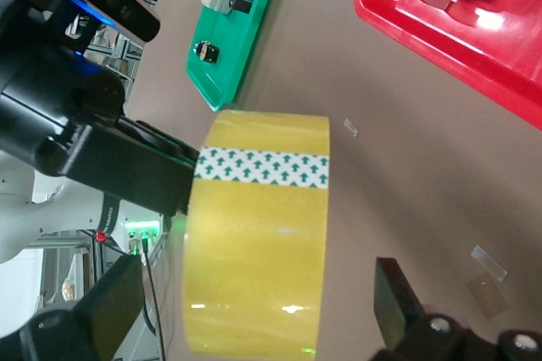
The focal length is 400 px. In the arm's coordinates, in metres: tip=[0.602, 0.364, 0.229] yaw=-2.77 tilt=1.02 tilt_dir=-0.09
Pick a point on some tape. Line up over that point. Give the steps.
Tape: pixel (256, 233)
Where the gripper would land: (262, 266)
Gap right in the picture ≈ 0.021 m
Gap up in the picture ≈ 0.013 m
Picture right, in the arm's axes = (cos(yaw), sin(yaw)) = (cos(-2.77), sin(-2.77)) = (-0.932, -0.363)
Picture up, in the arm's axes = (-sin(yaw), cos(yaw)) = (0.363, -0.932)
Move = gap right × picture right + gap up × picture up = 0.021 × (-0.932, -0.363) + 0.013 × (0.363, -0.932) = (-0.015, -0.020) m
New position = tip + move = (0.602, 0.364) + (-0.015, -0.020) = (0.587, 0.344) m
Length of the move = √((-0.015)² + (-0.020)²) = 0.025 m
Already lined up (within 0.02 m)? 0.025 ≥ 0.02, so no
